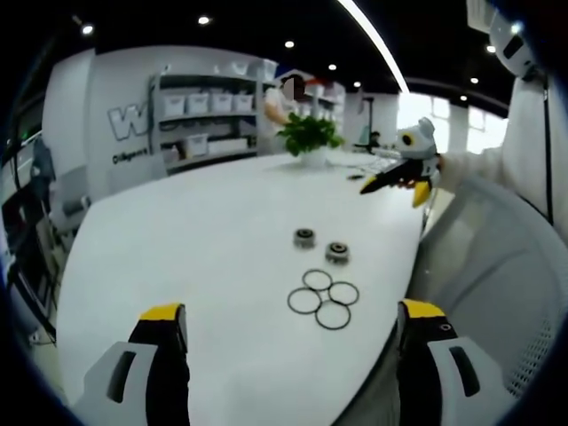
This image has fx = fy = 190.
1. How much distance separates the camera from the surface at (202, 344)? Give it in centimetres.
Looks like 15.7 centimetres.
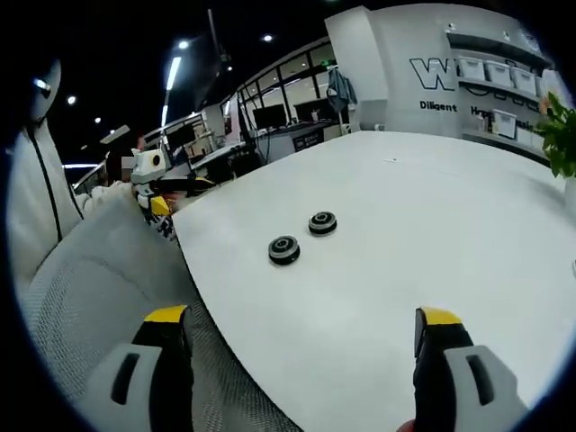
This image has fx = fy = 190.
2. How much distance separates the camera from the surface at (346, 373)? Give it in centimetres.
Looks like 11.5 centimetres.
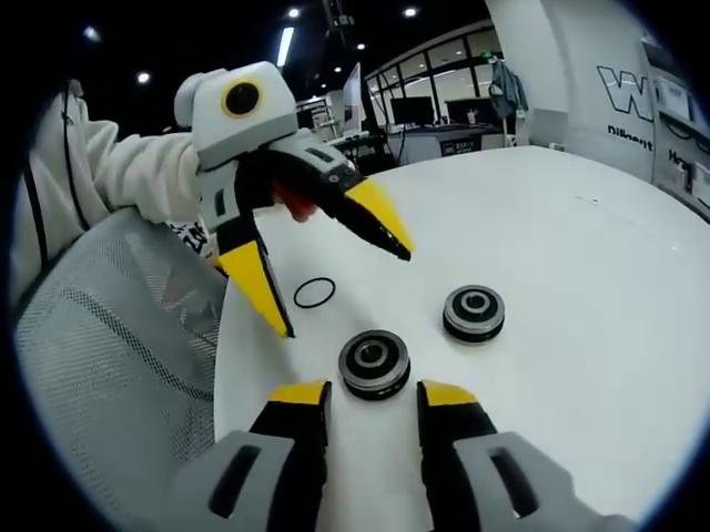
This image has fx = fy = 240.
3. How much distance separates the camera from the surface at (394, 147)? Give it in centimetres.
Looks like 226.9 centimetres.
